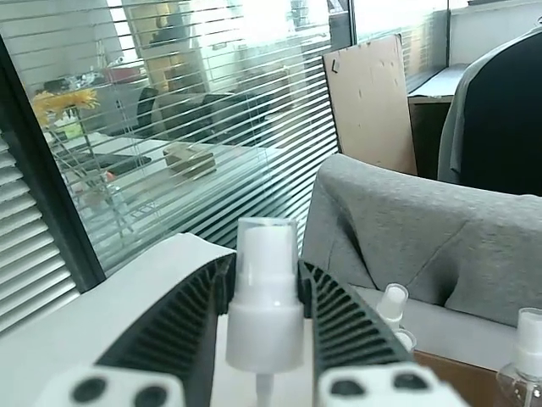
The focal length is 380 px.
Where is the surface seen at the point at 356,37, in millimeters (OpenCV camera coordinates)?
(270, -577, 1331)

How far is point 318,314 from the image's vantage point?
10.3 centimetres

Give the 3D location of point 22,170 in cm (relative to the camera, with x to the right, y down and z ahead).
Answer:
(-39.3, -5.2, 58.8)

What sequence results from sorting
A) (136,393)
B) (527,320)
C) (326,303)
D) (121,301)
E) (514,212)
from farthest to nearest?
(121,301) > (514,212) > (527,320) > (326,303) > (136,393)

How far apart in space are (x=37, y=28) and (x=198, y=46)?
334 millimetres

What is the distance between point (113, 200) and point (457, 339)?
2.110 feet

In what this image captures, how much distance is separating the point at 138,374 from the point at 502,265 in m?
0.450

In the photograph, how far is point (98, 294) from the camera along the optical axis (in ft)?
2.050

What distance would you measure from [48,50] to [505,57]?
0.783m

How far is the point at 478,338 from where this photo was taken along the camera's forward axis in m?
0.447

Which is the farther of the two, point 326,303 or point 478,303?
point 478,303

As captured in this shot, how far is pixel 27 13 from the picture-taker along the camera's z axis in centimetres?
60.4

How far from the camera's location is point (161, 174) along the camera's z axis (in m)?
0.838

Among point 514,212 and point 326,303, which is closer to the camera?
point 326,303

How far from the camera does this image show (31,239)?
614 millimetres

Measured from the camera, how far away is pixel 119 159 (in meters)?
0.762

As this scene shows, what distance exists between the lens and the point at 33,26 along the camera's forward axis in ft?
2.017

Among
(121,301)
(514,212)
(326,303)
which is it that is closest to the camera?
(326,303)

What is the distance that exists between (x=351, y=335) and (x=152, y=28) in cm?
83.3

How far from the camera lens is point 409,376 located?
77 millimetres

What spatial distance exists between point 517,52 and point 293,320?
73.4 cm

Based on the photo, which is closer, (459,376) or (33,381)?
(459,376)

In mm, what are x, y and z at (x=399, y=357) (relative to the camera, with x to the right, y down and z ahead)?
(27, 34, 85)
